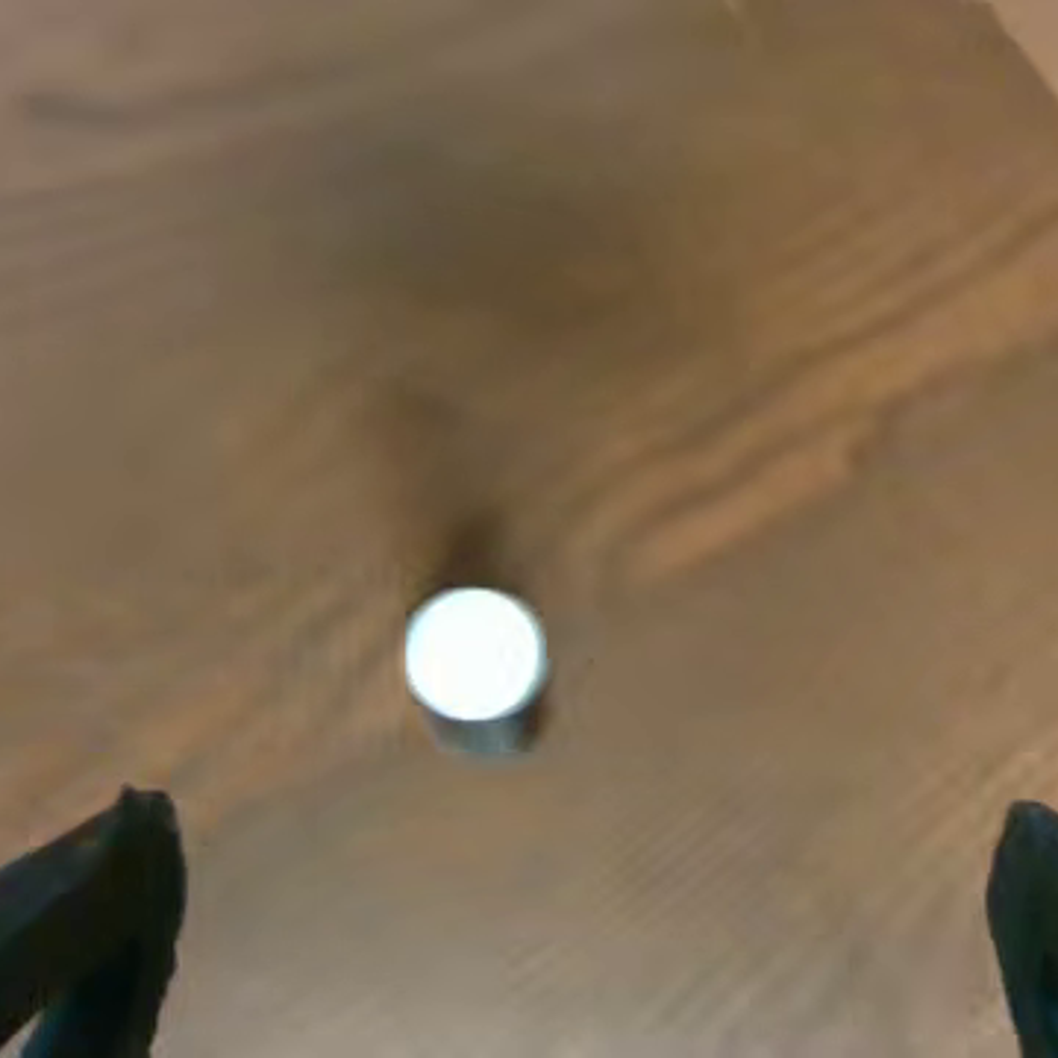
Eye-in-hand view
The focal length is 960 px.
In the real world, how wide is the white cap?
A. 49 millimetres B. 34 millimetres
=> B
